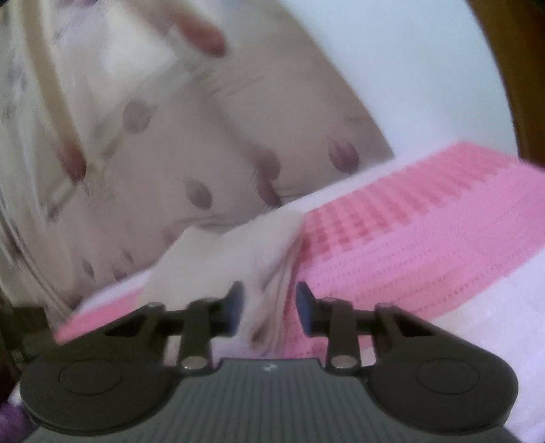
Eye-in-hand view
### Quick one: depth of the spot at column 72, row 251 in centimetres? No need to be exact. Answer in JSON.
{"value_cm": 66}

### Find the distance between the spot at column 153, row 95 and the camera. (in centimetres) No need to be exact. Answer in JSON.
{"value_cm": 45}

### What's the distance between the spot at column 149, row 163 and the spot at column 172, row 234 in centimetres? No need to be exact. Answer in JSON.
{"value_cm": 18}

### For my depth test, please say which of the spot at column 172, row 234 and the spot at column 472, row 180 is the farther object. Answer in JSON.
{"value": "spot at column 172, row 234"}

